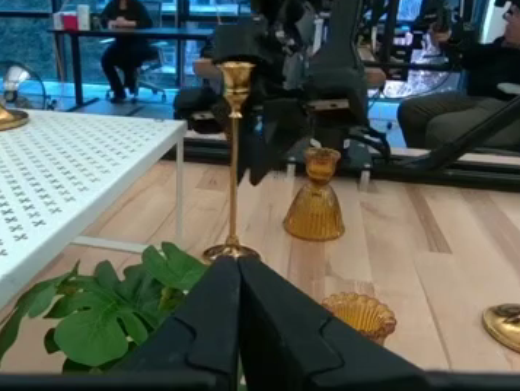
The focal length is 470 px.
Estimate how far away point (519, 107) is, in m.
0.643
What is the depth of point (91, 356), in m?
0.168
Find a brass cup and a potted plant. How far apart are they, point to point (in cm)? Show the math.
Brass cup: pixel (359, 310), depth ≈ 25.4 cm
Potted plant: pixel (109, 310), depth ≈ 19.2 cm
Offset across the image ≈ 12.4 cm
Depth offset = 25.4 - 19.2 = 6.2 cm
Distance = sqrt(offset across the image^2 + depth offset^2) = sqrt(12.4^2 + 6.2^2) = 13.9 cm
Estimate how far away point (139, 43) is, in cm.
363.6
